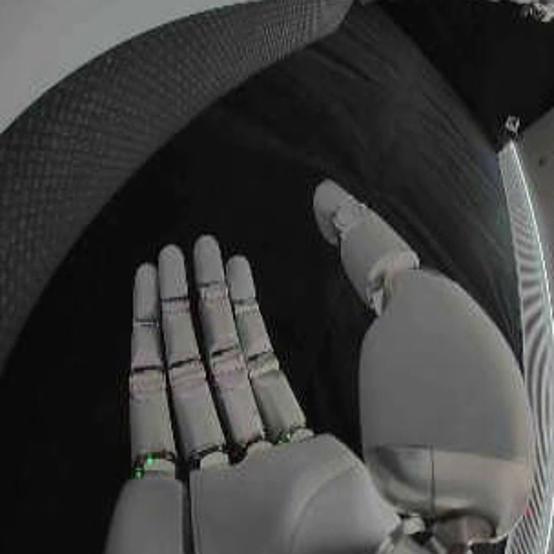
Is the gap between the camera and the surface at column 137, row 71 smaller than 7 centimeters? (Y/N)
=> N
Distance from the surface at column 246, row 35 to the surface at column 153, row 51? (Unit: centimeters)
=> Close to 16.1 centimeters.
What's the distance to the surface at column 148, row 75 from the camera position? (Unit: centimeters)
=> Looks like 18.8 centimeters.
